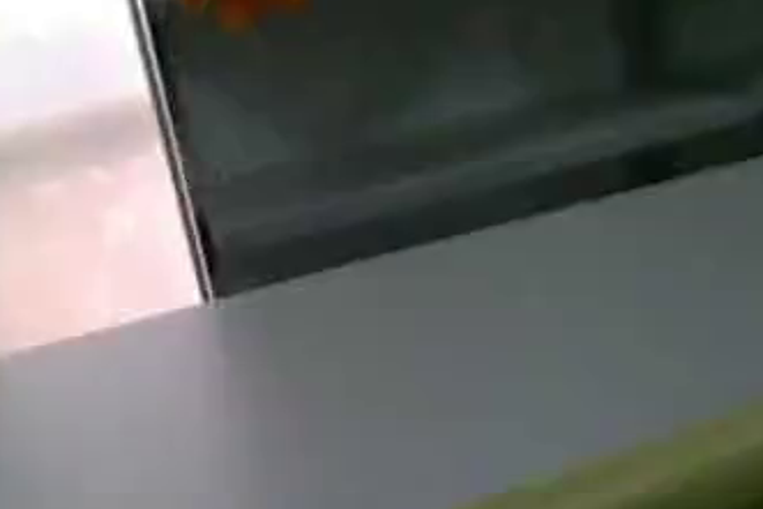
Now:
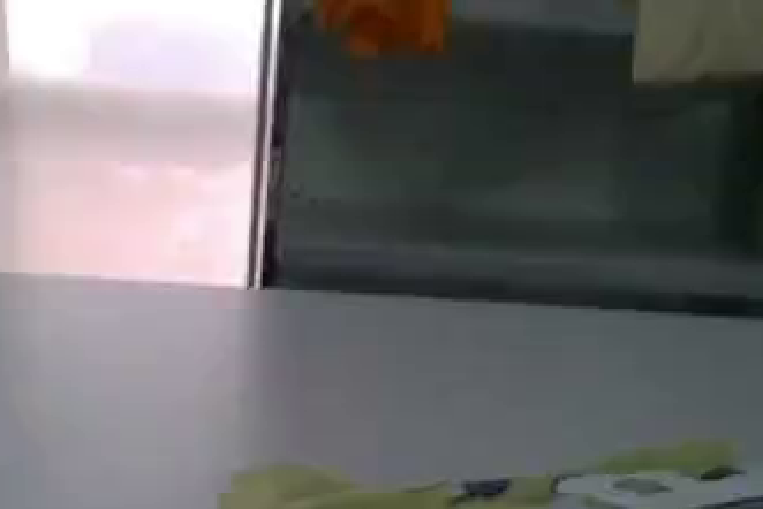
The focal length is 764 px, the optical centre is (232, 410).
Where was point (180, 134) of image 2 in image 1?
[86, 151]
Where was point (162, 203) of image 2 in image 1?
[90, 223]
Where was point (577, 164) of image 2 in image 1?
[477, 57]
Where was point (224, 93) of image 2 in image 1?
[120, 95]
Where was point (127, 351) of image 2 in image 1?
[106, 417]
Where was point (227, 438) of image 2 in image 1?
[228, 487]
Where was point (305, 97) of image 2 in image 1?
[194, 78]
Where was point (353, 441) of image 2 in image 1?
[349, 448]
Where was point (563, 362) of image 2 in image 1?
[524, 290]
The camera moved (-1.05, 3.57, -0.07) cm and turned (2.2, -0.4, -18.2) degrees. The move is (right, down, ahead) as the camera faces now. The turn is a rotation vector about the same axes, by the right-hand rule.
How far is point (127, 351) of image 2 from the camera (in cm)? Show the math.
Match in image 1: (106, 417)
Lens distortion: small
Corrected for the turn = (106, 417) rotated by (-2.2, 0.4, 18.2) degrees = (111, 407)
Parallax in y = 407 - 351 = 56 px
Pixels from centre = 407 - 410 = -3 px
Depth = (focal length * move down - pixels from centre * move ahead) / parallax = (764 * 3.57 - (-3) * (-0.07)) / 56 = (2727.48 - 0.21) / 56 = 2727.27 / 56 = 48.7 cm
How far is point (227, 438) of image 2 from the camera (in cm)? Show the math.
Match in image 1: (228, 487)
Lens distortion: small
Corrected for the turn = (228, 487) rotated by (-2.2, 0.4, 18.2) degrees = (205, 512)
Parallax in y = 512 - 438 = 74 px
Pixels from centre = 512 - 410 = 102 px
Depth = (focal length * move down - pixels from centre * move ahead) / parallax = (764 * 3.57 - 102 * (-0.07)) / 74 = (2727.48 - (-7.14)) / 74 = 2734.62 / 74 = 37.0 cm
